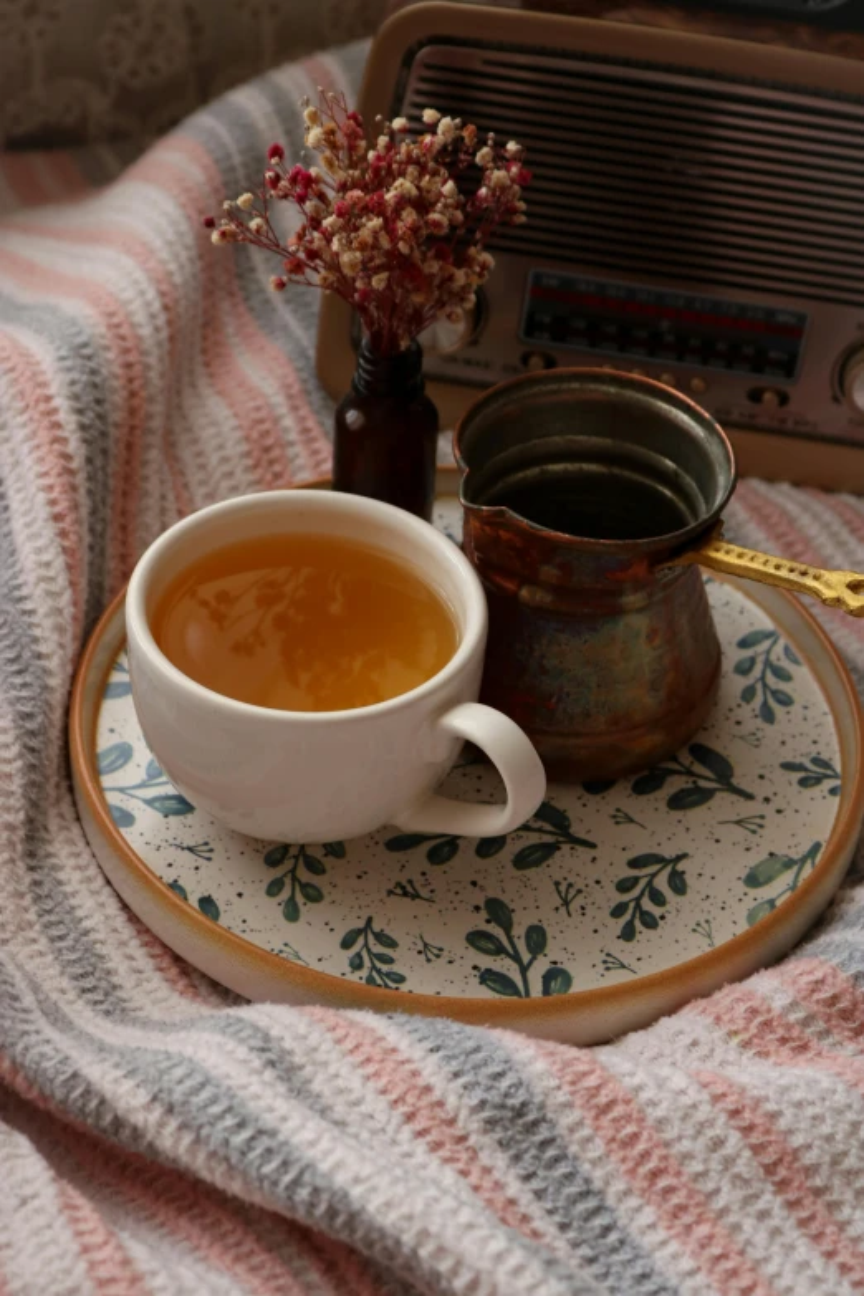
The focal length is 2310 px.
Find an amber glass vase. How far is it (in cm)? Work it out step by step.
Position in the image: (388, 432)
Opposite edges: (368, 341), (393, 504)
Size in pixels = sqrt((393 - 368)**2 + (504 - 341)**2) = 165 px
True size ~ 5.0 cm
Distance from the camera = focal length * true size / size in pixels = 2310 * 5.0 / 165 = 70.0 cm
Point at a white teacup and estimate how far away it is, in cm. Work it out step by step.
Position in the image: (328, 745)
Opposite edges: (129, 590), (533, 811)
Size in pixels = sqrt((533 - 129)**2 + (811 - 590)**2) = 460 px
True size ~ 12.7 cm
Distance from the camera = focal length * true size / size in pixels = 2310 * 12.7 / 460 = 63.8 cm
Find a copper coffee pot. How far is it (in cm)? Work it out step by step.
Position in the image: (604, 561)
Opposite edges: (575, 369), (638, 767)
Size in pixels = sqrt((638 - 575)**2 + (767 - 369)**2) = 403 px
True size ~ 12.0 cm
Distance from the camera = focal length * true size / size in pixels = 2310 * 12.0 / 403 = 68.8 cm
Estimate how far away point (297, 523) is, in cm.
68.9
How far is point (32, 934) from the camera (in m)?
0.66
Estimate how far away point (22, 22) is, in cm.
94.3
